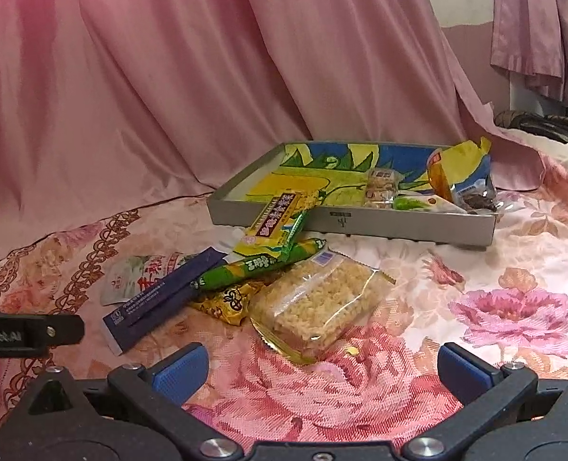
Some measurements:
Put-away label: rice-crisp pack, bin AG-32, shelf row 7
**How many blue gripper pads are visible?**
Two

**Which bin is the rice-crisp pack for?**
Bin AG-32

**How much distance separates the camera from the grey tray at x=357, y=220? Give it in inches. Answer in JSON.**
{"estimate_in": 14.9}

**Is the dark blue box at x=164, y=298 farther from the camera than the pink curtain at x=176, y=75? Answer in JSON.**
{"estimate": false}

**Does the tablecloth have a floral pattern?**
Yes, it does

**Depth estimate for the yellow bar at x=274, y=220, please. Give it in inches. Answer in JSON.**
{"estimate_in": 14.3}

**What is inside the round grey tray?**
The grey tray is rectangular, not round, and it holds a few snack packets.

